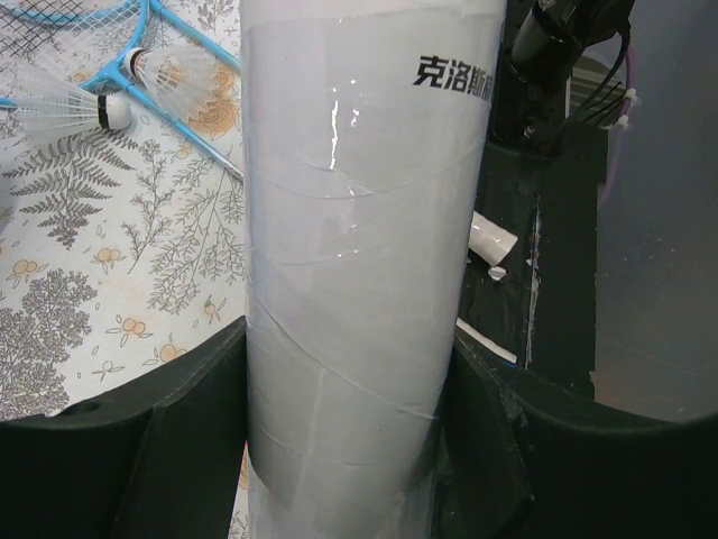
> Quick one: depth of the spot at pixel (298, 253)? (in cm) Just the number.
9.4
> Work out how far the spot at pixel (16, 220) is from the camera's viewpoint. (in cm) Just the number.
33.9
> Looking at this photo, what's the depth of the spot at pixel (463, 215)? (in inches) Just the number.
3.8
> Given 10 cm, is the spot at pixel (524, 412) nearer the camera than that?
yep
